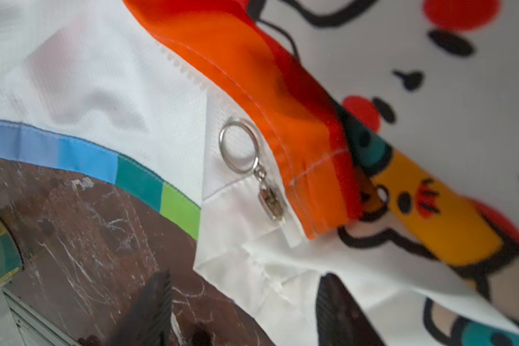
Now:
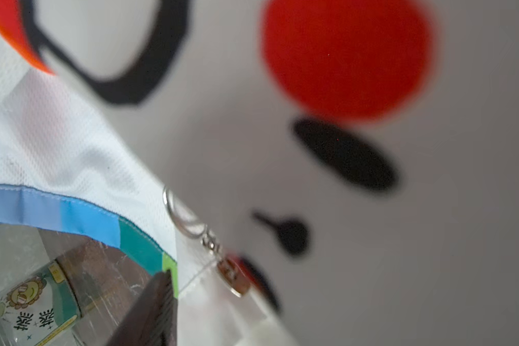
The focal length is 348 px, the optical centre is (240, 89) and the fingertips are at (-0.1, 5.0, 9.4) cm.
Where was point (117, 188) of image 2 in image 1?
[122, 127]
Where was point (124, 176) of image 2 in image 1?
[131, 116]
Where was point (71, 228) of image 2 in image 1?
[66, 164]
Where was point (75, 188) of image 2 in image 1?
[79, 127]
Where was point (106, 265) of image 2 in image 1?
[78, 207]
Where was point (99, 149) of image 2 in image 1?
[107, 91]
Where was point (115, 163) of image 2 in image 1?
[123, 105]
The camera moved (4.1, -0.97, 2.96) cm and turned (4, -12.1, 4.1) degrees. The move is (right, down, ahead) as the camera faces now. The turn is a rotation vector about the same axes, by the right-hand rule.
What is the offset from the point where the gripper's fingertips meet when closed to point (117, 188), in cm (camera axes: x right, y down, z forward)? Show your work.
Match in image 1: (122, 127)
Lens distortion: small
Corrected for the turn = (122, 127) rotated by (-4, 12.1, -4.1) degrees = (202, 155)
Shift in x = 202 − 117 = 85 px
Pixels from centre = 202 − 240 = -38 px
Depth = (focal length × move right − pixels from centre × move ahead) ÷ shift = (348 × 4.1 − (-38) × 2.96) ÷ 85 = (1426.8 − (-112.48)) ÷ 85 = 1539.28 ÷ 85 = 18.1 cm
Right of the camera ≈ -6.4 cm
Down from the camera ≈ 4.8 cm
Offset = (right, down, depth) − fingertips = (-6.4, 4.8, 18.1) − (-0.1, 5.0, 9.4) = (-6.3, -0.2, 8.7) cm
Between the fingers? no
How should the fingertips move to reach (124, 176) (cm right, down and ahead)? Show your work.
Match in image 1: (131, 116)
Lens distortion: small
Corrected for the turn = (131, 116) rotated by (-4, 12.1, -4.1) degrees = (210, 144)
Shift in x = 210 − 124 = 86 px
Pixels from centre = 210 − 240 = -30 px
Depth = (focal length × move right − pixels from centre × move ahead) ÷ shift = (348 × 4.1 − (-30) × 2.96) ÷ 86 = (1426.8 − (-88.8)) ÷ 86 = 1515.6 ÷ 86 = 17.6 cm
Right of the camera ≈ -5.9 cm
Down from the camera ≈ 4.1 cm
Offset = (right, down, depth) − fingertips = (-5.9, 4.1, 17.6) − (-0.1, 5.0, 9.4) = (-5.8, -0.9, 8.2) cm
Between the fingers? no
